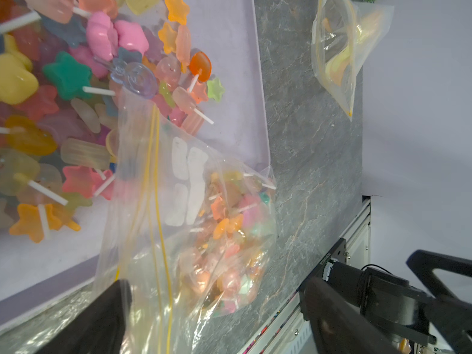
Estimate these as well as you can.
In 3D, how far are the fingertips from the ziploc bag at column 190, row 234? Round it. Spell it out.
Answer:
nine centimetres
